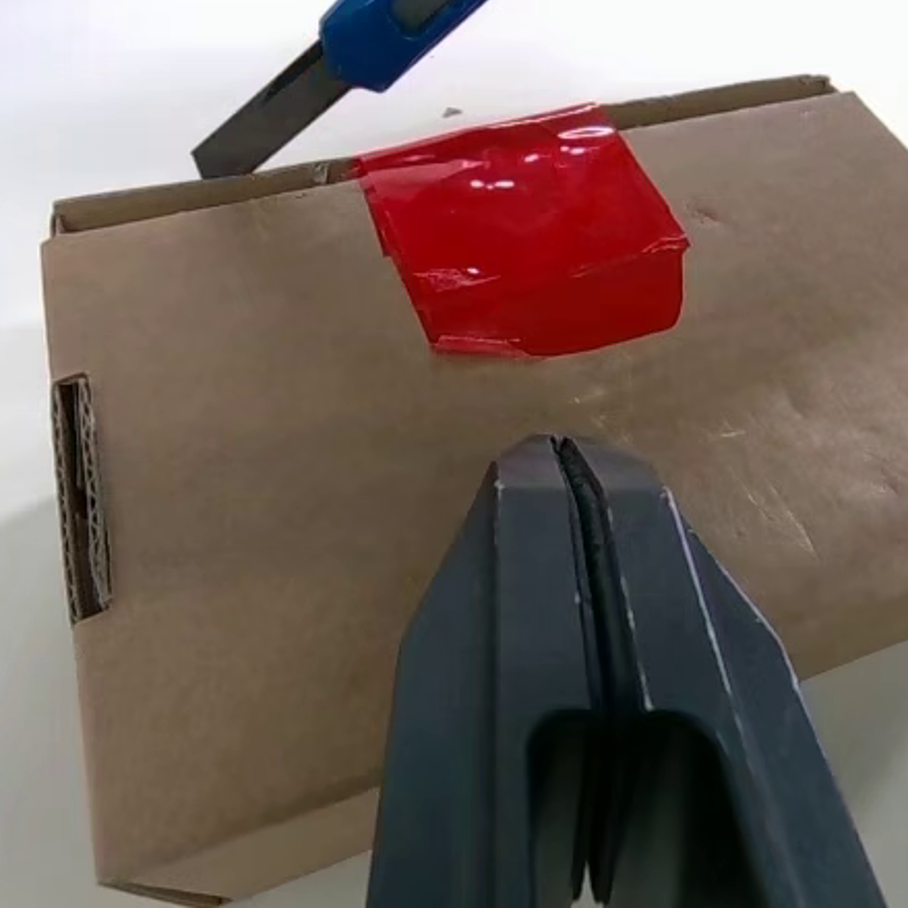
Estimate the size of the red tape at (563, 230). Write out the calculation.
Actual size: about 4.6 cm
Opposite edges: (400, 272), (667, 205)
Size in pixels = sqrt((667 - 400)^2 + (272 - 205)^2) = 275 px
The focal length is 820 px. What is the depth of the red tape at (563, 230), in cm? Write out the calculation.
Depth = focal length * actual size / size in pixels = 820 * 4.6 / 275 = 13.7 cm
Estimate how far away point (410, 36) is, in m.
0.12
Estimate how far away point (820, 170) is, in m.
0.15
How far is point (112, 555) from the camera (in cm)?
9.8
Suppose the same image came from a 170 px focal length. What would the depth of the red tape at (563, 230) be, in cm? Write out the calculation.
Depth = focal length * actual size / size in pixels = 170 * 4.6 / 275 = 2.8 cm
